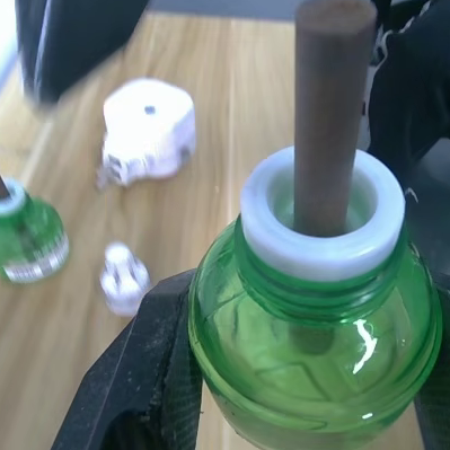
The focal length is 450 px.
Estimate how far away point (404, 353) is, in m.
0.07
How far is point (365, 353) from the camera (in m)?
0.07
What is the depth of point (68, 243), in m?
0.26
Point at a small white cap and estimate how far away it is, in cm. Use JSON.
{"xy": [124, 279], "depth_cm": 24.8}
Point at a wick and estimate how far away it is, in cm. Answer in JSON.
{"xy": [332, 103], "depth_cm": 5.3}
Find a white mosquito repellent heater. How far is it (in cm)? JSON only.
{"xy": [147, 128], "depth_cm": 29.8}
